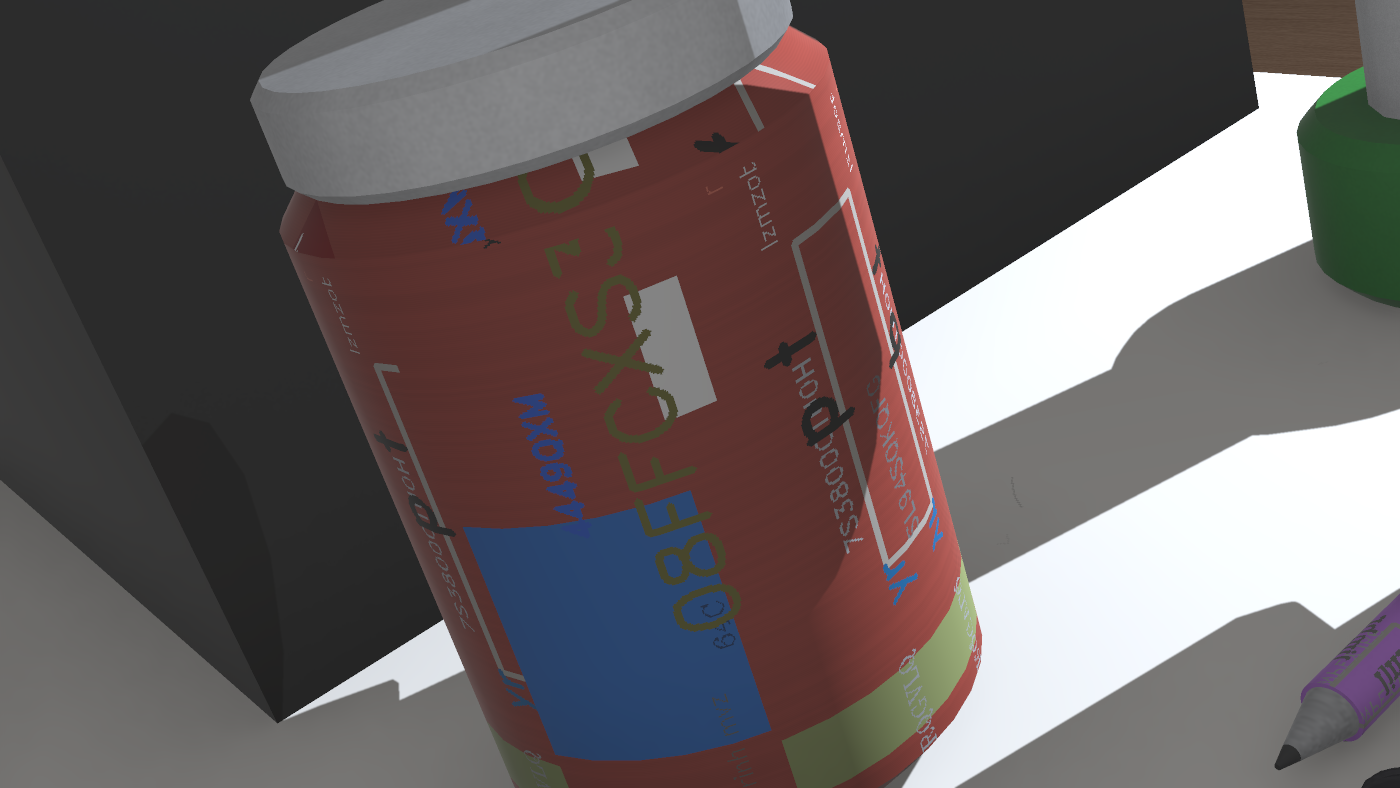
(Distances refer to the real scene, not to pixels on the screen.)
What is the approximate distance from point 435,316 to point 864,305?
0.058 meters

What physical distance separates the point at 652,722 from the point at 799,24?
17.9 cm

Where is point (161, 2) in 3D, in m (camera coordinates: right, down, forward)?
(-0.089, -0.065, 0.279)

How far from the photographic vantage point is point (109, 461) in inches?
12.75

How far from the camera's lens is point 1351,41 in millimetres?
3292

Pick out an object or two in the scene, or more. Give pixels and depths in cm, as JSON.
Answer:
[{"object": "jar", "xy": [632, 382], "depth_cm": 20.8}]

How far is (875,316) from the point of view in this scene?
9.07 inches

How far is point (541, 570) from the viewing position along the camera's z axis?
0.222 m

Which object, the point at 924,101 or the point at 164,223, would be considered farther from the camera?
the point at 924,101

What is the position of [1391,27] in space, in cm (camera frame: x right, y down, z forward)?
(13.0, -6.9, 31.7)

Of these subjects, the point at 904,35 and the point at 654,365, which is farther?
the point at 904,35

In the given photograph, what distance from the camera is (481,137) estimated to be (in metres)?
0.198

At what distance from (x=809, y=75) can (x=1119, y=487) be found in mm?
120

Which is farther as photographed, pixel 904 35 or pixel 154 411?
pixel 904 35

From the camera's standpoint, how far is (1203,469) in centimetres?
30.1

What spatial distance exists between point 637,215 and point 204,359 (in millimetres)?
124

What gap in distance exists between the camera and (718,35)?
0.205 meters

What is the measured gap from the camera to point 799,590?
225 mm
